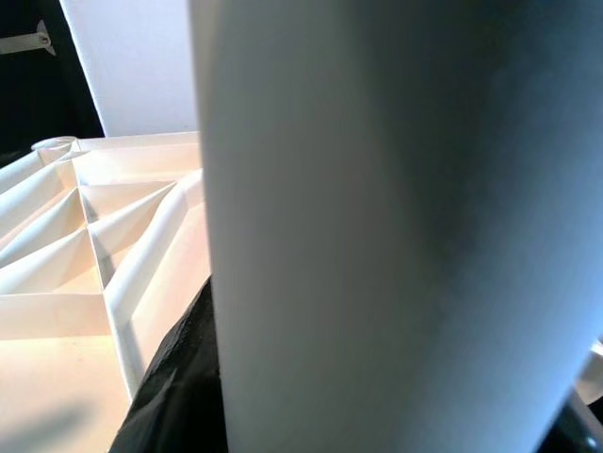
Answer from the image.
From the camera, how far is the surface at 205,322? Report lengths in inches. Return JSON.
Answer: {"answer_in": 2.6}
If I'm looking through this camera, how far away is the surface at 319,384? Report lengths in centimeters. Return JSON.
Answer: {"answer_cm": 6.2}
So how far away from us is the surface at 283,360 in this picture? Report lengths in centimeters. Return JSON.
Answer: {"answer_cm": 6.1}
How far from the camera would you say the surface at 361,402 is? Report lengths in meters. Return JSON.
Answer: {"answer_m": 0.062}
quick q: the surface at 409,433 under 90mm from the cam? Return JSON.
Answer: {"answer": true}
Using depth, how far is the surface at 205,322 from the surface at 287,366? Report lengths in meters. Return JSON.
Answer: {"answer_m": 0.016}
